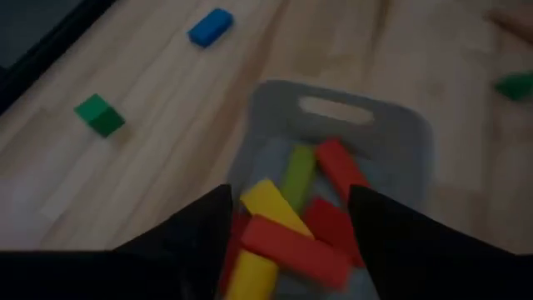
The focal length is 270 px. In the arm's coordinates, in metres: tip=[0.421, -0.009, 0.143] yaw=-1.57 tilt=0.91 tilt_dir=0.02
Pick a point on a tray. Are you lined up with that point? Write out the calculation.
Tray: at (416, 142)
Where the gripper would land if lowered straight down: (287, 250)
Offset right in the picture: about 0.096 m
Offset up in the picture: about 0.068 m
Picture right, in the arm's axes = (cos(yaw), sin(yaw)) = (cos(-1.57), sin(-1.57)) = (0.001, -1.000)
Picture up, in the arm's axes = (-sin(yaw), cos(yaw)) = (1.000, 0.001)
Move = offset right * picture right + offset up * picture up = 0.096 * (0.001, -1.000) + 0.068 * (1.000, 0.001) = (0.068, -0.096) m
Target = tip + move = (0.421, -0.009) + (0.068, -0.096) = (0.489, -0.105) m
Length of the move = sqrt(0.068^2 + (-0.096)^2) = 0.118 m
Lined up (within 0.02 m)? 0.118 >= 0.02, so no
